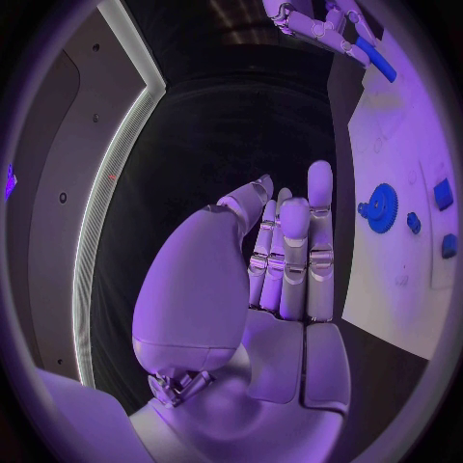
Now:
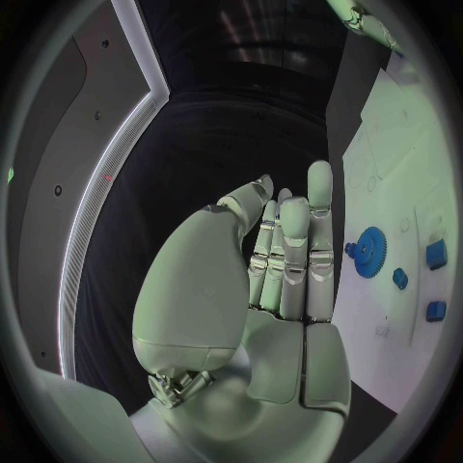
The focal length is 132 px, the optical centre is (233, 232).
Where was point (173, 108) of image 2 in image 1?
[170, 99]
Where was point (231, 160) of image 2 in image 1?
[235, 142]
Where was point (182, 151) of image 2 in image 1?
[185, 140]
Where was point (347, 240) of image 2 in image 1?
[359, 201]
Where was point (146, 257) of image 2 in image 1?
[156, 247]
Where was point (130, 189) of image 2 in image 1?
[135, 184]
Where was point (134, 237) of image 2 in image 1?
[143, 230]
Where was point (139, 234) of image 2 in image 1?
[148, 227]
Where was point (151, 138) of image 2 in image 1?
[152, 132]
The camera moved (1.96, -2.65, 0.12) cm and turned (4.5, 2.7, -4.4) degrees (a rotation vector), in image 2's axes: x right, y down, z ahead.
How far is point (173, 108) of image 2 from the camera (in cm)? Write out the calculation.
In image 1: (170, 99)
Lens distortion: too large to triangulate
Depth ≈ 108.9 cm
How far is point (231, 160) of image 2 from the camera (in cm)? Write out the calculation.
In image 1: (235, 142)
Lens distortion: too large to triangulate
Depth ≈ 73.0 cm
